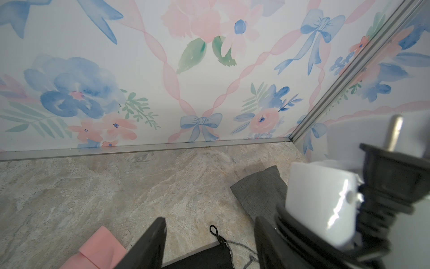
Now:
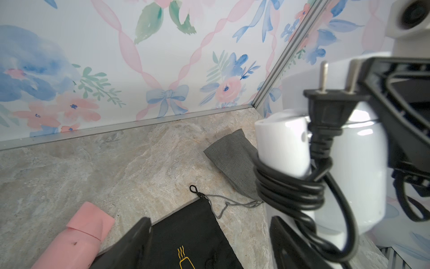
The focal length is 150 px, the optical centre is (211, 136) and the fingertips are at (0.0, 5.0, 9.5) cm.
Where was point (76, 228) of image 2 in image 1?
[86, 255]
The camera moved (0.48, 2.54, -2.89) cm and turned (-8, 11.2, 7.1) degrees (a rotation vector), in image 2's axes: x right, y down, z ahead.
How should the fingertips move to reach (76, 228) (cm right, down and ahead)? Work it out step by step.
Match in image 1: (86, 255)
Lens distortion: small
Corrected for the turn = (86, 255) rotated by (8, -11.2, -7.1) degrees = (63, 259)
Shift in y = 259 - 228 = 31 px
Pixels from centre = 259 - 136 = 123 px
Depth = (focal length × move down - pixels from centre × move ahead) / shift = (150 × 2.54 - 123 × (-2.89)) / 31 = (381 - (-355.47)) / 31 = 736.47 / 31 = 23.8 cm
Right of the camera ≈ -21.6 cm
Down from the camera ≈ 13.6 cm
Offset = (right, down, depth) - fingertips = (-21.6, 13.6, 23.8) - (0.0, 5.0, 9.5) = (-21.6, 8.6, 14.3) cm
If I closed now, would that point be between the fingertips? no
